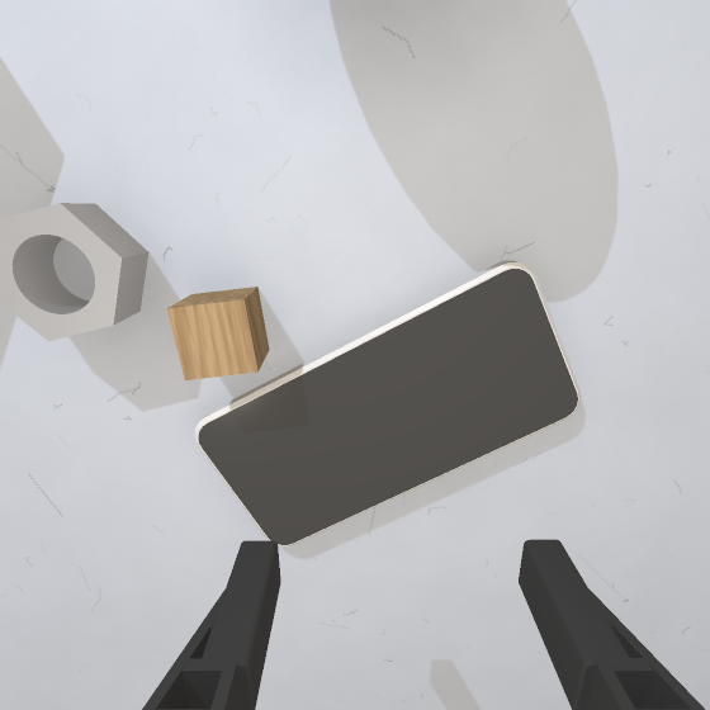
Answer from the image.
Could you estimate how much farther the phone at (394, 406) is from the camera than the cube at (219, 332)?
2.8 cm

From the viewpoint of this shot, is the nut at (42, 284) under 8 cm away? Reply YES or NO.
NO

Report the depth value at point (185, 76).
13.7 cm

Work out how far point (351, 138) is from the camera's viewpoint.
14.5 cm

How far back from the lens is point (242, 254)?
15.5 cm

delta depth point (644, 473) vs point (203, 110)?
5.0 cm

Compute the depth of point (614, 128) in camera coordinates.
14.7 cm

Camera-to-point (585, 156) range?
14.9 cm

